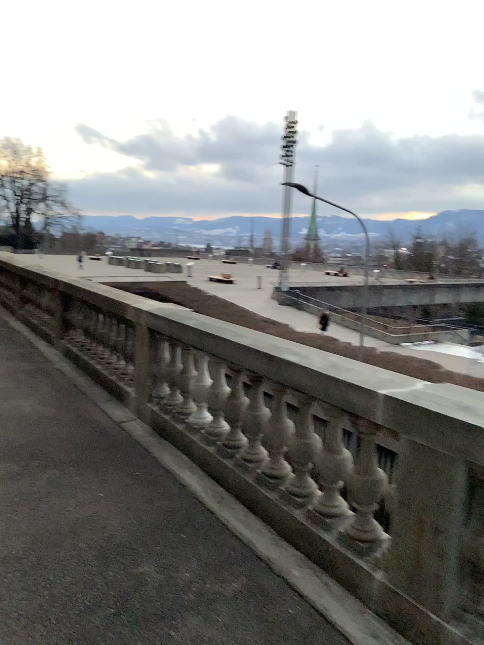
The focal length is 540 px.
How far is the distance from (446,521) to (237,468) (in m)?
1.75

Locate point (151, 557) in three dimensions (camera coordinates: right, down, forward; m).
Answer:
(-0.48, 1.28, 2.85)

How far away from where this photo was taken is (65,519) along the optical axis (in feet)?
10.4

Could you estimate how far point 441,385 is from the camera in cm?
246

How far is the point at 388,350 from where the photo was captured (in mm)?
3039

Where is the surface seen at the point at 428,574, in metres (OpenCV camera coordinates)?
(0.79, 1.09, 2.25)

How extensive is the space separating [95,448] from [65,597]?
179cm

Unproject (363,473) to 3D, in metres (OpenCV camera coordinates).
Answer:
(0.61, 0.79, 2.69)

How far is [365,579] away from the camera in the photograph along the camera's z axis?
8.42ft

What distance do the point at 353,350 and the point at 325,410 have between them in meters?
0.40

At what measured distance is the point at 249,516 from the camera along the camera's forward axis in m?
3.33

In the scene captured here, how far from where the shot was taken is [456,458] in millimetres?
2104

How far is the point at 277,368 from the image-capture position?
3180mm

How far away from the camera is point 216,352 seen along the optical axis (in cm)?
391

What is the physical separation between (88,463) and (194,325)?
4.20 ft

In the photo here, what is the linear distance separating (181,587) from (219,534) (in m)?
0.53

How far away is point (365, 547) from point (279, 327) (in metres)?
1.43

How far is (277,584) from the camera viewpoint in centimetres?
271

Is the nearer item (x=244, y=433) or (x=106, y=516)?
(x=106, y=516)
